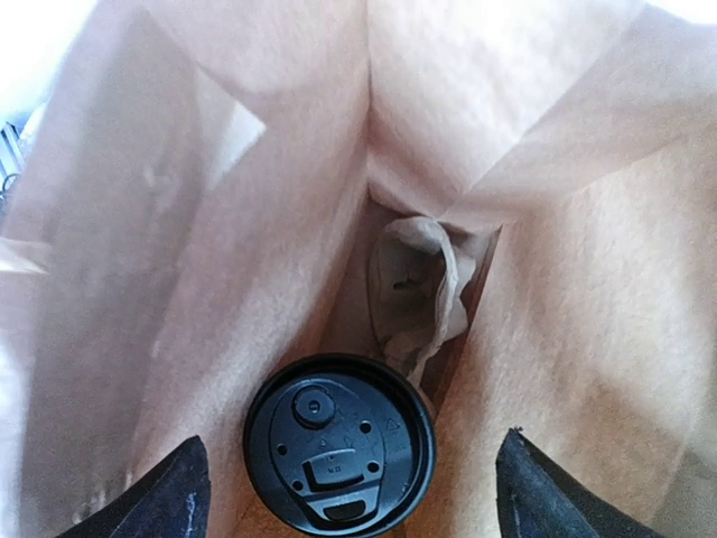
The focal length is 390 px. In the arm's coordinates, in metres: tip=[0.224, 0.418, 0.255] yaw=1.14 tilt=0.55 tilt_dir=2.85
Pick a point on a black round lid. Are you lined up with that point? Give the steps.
Black round lid: at (340, 437)
Where the gripper would land: (362, 415)
Offset right in the image: about -0.008 m
Offset up in the image: about -0.009 m
Image right, in the arm's axes = (cos(yaw), sin(yaw)) = (cos(1.14), sin(1.14)) = (0.418, 0.909)
Image up, in the arm's axes = (-sin(yaw), cos(yaw)) = (-0.909, 0.418)
Move = offset right * image right + offset up * image up = -0.008 * (0.418, 0.909) + (-0.009) * (-0.909, 0.418) = (0.005, -0.011) m
New position = tip + move = (0.224, 0.418) + (0.005, -0.011) = (0.229, 0.407) m
Length of the move = sqrt(0.005^2 + (-0.011)^2) = 0.012 m
Lined up (within 0.02 m)? 0.012 < 0.02, so yes
